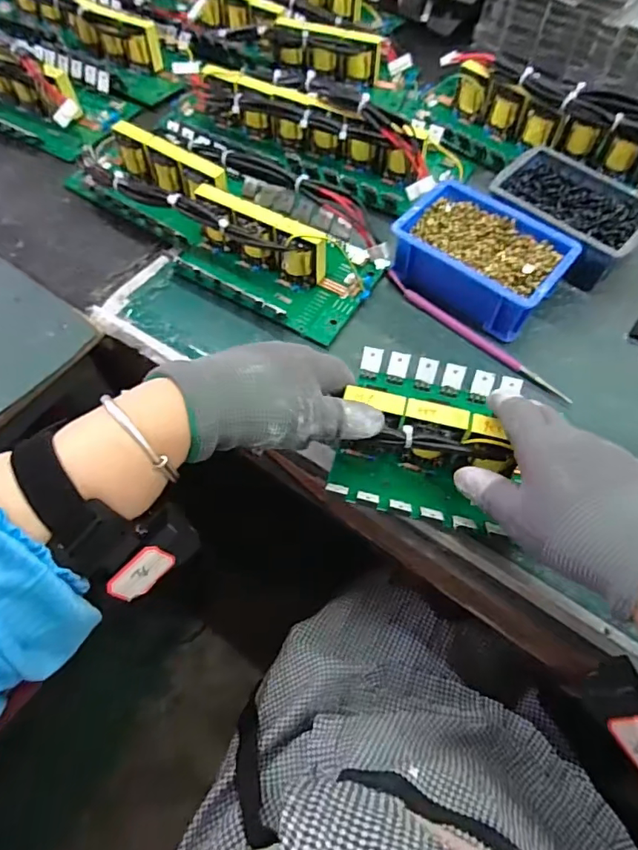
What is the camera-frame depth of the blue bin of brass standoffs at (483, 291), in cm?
47.7
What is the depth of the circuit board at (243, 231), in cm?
50.5
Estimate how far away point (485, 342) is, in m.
0.461
